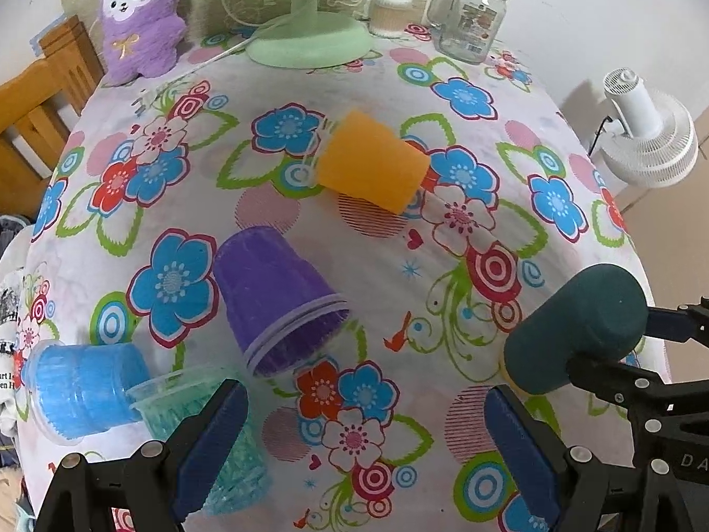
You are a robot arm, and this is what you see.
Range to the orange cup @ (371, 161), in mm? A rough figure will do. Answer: 204 mm
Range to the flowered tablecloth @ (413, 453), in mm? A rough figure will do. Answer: 197 mm
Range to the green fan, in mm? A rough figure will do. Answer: 308 mm
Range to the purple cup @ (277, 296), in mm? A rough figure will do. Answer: 155 mm
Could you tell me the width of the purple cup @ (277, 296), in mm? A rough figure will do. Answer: 57 mm
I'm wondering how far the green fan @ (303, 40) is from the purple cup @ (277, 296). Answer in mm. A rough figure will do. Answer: 358 mm
